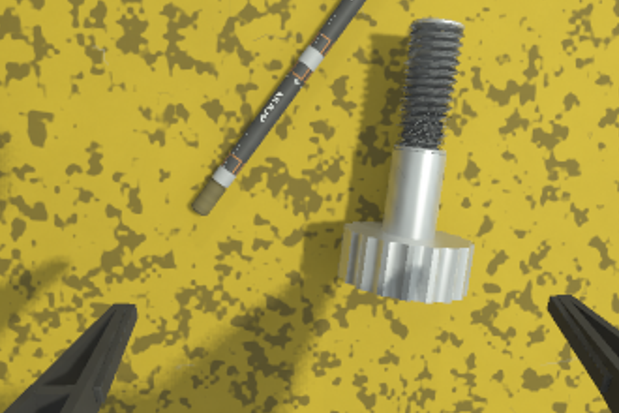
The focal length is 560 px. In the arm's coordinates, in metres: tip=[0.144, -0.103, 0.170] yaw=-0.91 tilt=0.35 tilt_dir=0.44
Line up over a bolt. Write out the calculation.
Bolt: pixel (415, 186)
Where the gripper would land: (307, 234)
Offset right in the image ≈ 0.036 m
Offset up in the image ≈ 0.022 m
Image right, in the arm's axes = (cos(yaw), sin(yaw)) = (cos(-0.91), sin(-0.91)) = (0.614, -0.790)
Image up, in the arm's axes = (-sin(yaw), cos(yaw)) = (0.790, 0.614)
Move = offset right × image right + offset up × image up = 0.036 × (0.614, -0.790) + 0.022 × (0.790, 0.614) = (0.039, -0.015) m
New position = tip + move = (0.144, -0.103) + (0.039, -0.015) = (0.183, -0.118) m
Distance to move = √(0.039² + (-0.015)²) = 0.042 m
Lined up before moving (within 0.02 m)? 0.042 ≥ 0.02, so no
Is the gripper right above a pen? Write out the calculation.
Pen: pixel (304, 66)
Where the gripper would land: (307, 234)
Offset right in the image ≈ 0.000 m
Offset up in the image ≈ 0.066 m
Image right, in the arm's axes = (cos(yaw), sin(yaw)) = (cos(-0.91), sin(-0.91)) = (0.614, -0.790)
Image up, in the arm's axes = (-sin(yaw), cos(yaw)) = (0.790, 0.614)
Move = offset right × image right + offset up × image up = 0.000 × (0.614, -0.790) + 0.066 × (0.790, 0.614) = (0.052, 0.041) m
New position = tip + move = (0.144, -0.103) + (0.052, 0.041) = (0.196, -0.062) m
Distance to move = √(0.052² + 0.041²) = 0.066 m
Lined up (within 0.02 m)? 0.066 ≥ 0.02, so no
